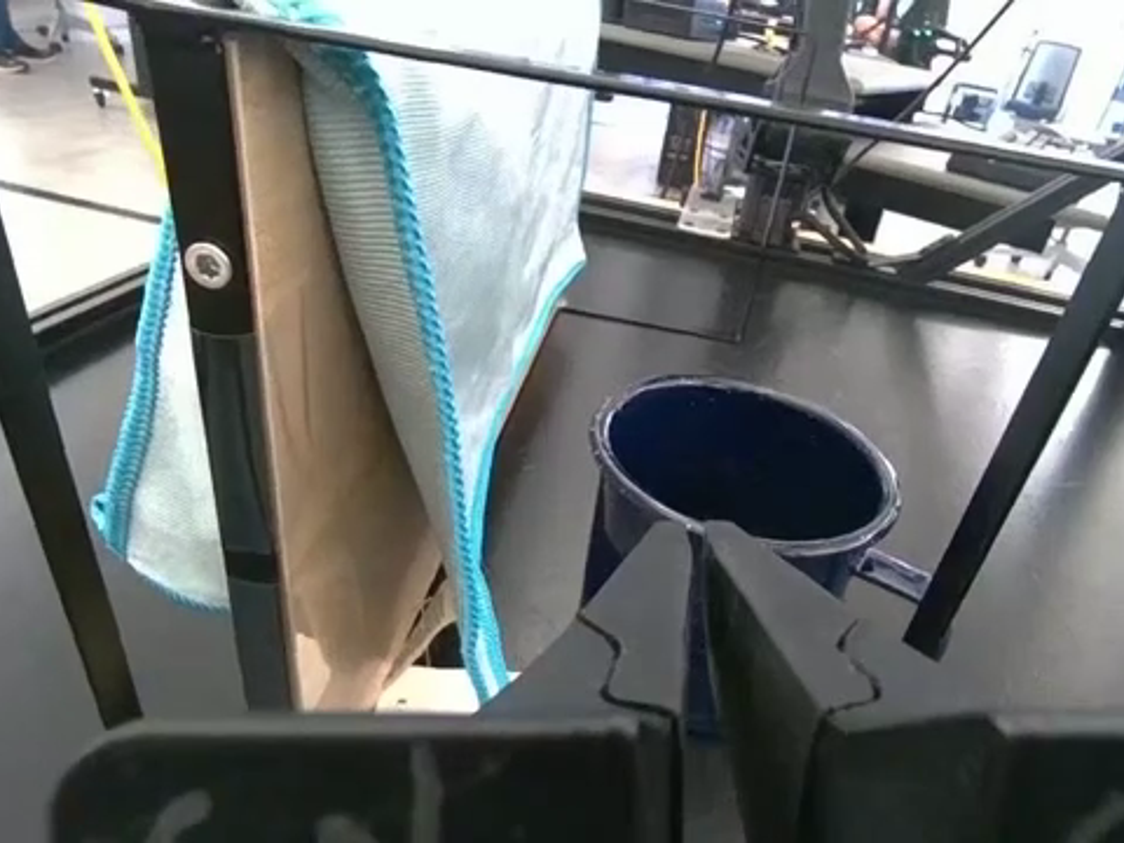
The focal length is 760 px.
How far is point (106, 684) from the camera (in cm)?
19.2
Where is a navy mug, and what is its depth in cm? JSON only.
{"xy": [713, 448], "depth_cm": 29.4}
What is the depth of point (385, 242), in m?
0.134
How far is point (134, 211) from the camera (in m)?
2.674
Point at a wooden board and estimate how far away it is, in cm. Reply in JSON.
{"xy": [359, 551], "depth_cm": 19.2}
